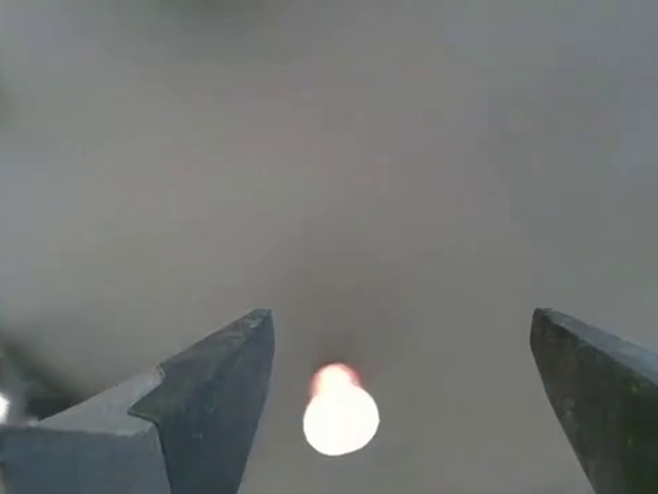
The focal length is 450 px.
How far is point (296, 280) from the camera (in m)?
0.248
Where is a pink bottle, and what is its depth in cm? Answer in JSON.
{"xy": [339, 409], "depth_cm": 18.4}
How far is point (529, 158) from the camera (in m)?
0.262
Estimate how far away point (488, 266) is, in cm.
25.9
